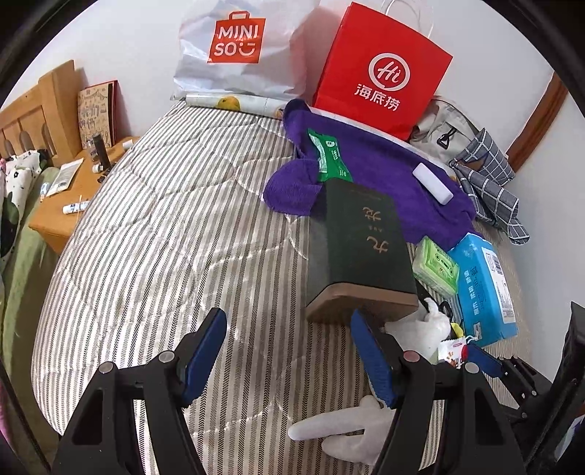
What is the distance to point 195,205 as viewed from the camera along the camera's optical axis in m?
0.22

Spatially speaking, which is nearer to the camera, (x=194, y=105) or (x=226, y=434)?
(x=226, y=434)

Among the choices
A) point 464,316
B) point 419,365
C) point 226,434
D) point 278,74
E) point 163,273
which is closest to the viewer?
point 419,365

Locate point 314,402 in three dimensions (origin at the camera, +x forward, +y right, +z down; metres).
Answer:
(0.155, 0.021, 0.121)

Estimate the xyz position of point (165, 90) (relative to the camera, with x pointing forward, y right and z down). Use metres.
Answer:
(0.407, -0.327, -0.432)

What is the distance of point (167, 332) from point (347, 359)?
0.15 m

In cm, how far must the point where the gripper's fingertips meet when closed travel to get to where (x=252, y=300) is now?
6.5

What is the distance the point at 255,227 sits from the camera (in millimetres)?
227

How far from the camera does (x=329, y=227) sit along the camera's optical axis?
17.2 centimetres

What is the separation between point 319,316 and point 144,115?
2.289ft

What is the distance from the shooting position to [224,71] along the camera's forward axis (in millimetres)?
272

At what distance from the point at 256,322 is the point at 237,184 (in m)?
0.16

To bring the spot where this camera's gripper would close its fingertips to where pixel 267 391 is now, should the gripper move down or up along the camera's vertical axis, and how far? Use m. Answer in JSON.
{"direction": "down", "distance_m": 0.073}

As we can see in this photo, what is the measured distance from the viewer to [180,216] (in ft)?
0.69

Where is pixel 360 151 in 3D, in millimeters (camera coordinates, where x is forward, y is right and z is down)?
(349, 124, -178)

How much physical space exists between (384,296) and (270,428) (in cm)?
13.4

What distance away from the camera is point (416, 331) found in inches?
6.08

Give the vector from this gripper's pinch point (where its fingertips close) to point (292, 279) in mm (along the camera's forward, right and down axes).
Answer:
(76, 4, -11)

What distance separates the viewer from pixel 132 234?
0.612ft

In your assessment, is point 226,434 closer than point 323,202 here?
Yes

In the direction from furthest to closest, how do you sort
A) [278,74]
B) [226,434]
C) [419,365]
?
[278,74] → [226,434] → [419,365]

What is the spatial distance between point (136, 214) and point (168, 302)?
10.8 cm

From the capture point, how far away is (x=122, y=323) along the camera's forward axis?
0.478ft

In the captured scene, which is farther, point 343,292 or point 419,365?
point 343,292

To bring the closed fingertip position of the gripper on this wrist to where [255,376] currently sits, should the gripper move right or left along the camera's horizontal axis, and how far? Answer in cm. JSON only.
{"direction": "left", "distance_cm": 2.6}

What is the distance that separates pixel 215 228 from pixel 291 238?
7.8 cm

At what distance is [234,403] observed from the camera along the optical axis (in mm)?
141
